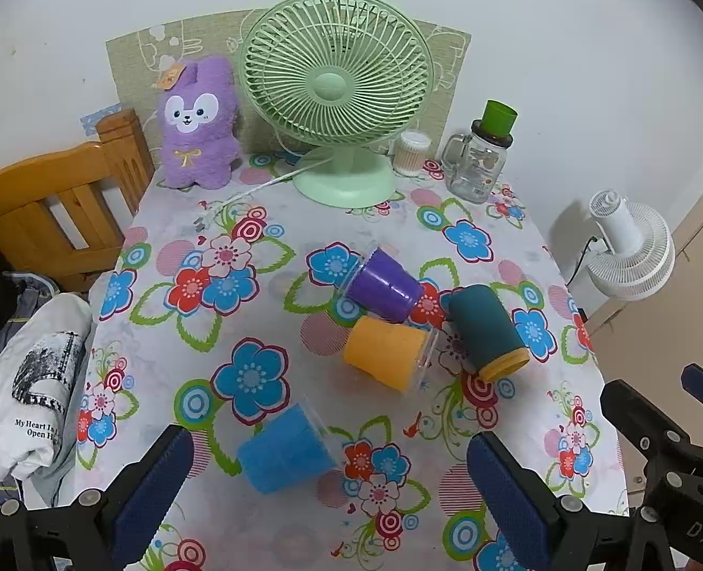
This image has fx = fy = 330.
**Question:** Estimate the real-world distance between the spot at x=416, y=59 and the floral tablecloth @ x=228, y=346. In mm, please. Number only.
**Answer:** 377

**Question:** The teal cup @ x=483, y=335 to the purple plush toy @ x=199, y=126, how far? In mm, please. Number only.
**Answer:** 484

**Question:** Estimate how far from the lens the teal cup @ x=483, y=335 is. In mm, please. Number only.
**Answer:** 341

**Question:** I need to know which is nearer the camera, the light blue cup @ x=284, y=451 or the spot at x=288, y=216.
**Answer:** light blue cup @ x=284, y=451

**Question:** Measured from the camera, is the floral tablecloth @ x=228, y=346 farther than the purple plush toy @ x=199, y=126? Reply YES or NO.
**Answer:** NO

